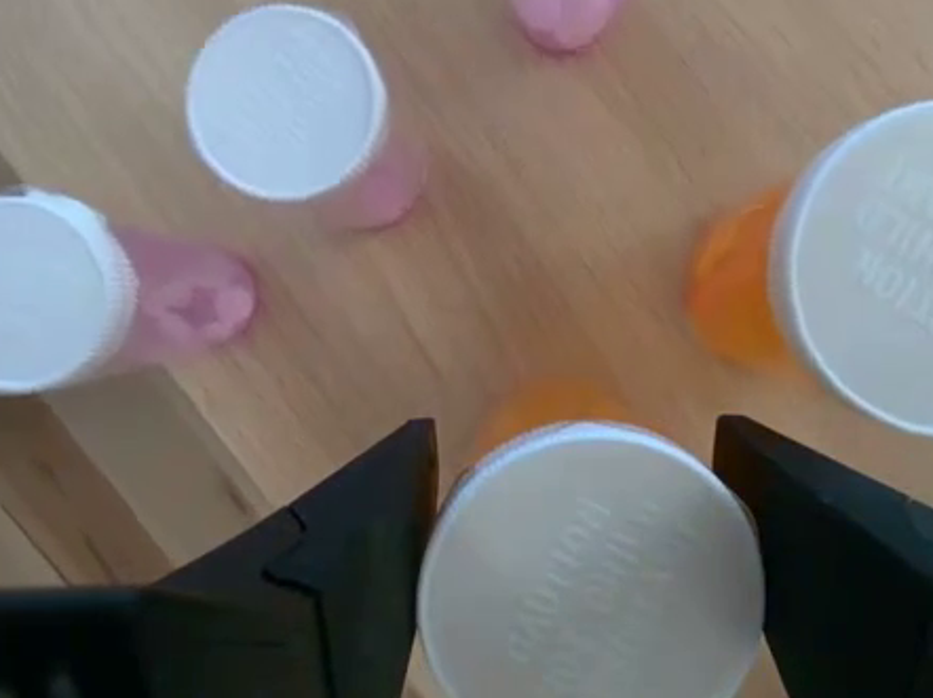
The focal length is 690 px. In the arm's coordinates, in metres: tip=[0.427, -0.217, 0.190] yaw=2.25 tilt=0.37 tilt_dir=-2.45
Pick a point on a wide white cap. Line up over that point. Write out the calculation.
Wide white cap: at (286, 93)
Going straight down, the gripper lands at: (588, 444)
Gap right in the picture ≈ -0.041 m
Gap up in the picture ≈ 0.049 m
Picture right, in the arm's axes = (cos(yaw), sin(yaw)) = (cos(2.25), sin(2.25)) = (-0.628, 0.778)
Picture up, in the arm's axes = (-sin(yaw), cos(yaw)) = (-0.778, -0.628)
Move = gap right × picture right + gap up × picture up = -0.041 × (-0.628, 0.778) + 0.049 × (-0.778, -0.628) = (-0.012, -0.063) m
Goal = tip + move = (0.427, -0.217) + (-0.012, -0.063) = (0.415, -0.280) m
Length of the move = √((-0.012)² + (-0.063)²) = 0.064 m
Already lined up (within 0.02 m)? 0.064 ≥ 0.02, so no
